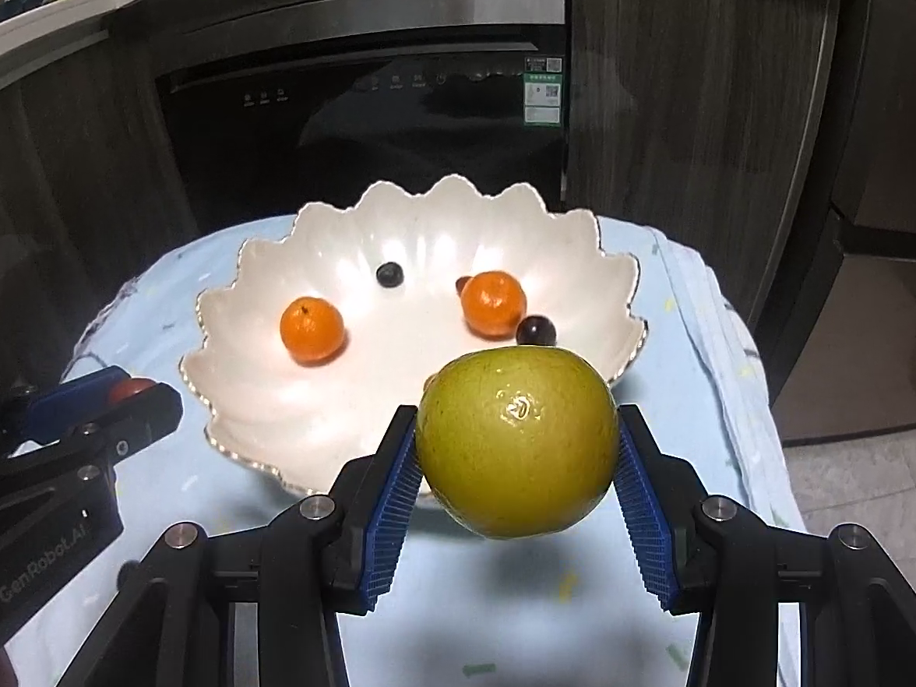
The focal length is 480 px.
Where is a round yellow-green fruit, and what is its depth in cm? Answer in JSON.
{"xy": [516, 430], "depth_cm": 8.8}
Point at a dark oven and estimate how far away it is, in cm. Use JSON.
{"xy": [286, 107], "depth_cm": 54.4}
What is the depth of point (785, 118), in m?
0.514
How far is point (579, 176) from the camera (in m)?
0.593
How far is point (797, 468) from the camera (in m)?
0.728
